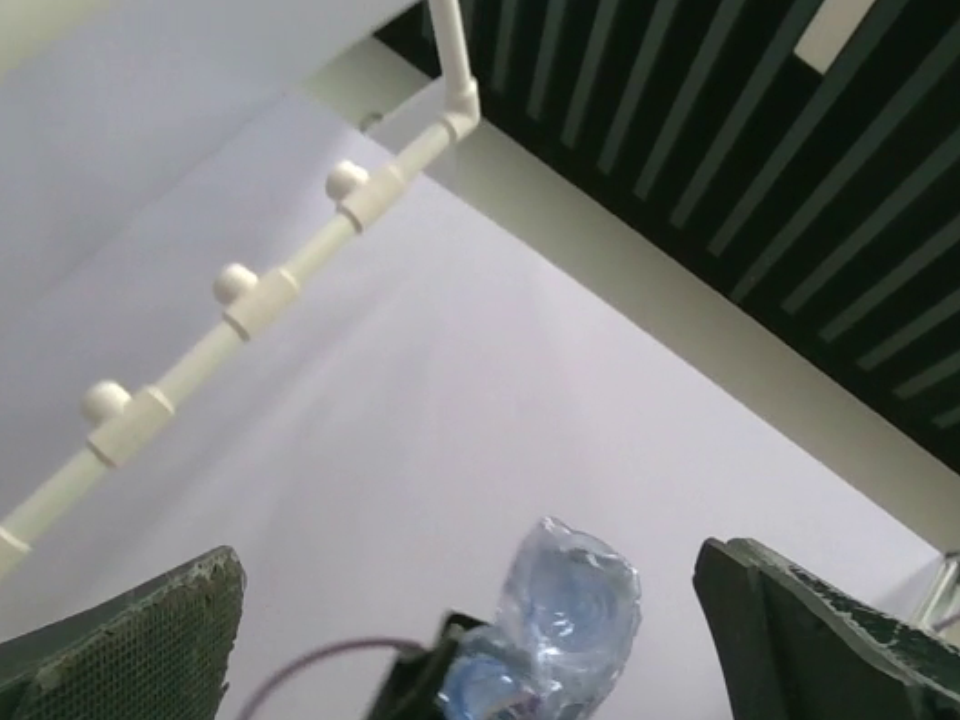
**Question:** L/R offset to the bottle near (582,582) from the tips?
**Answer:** Estimate: 2.5 centimeters right.

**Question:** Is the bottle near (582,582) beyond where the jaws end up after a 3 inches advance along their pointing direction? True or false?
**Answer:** false

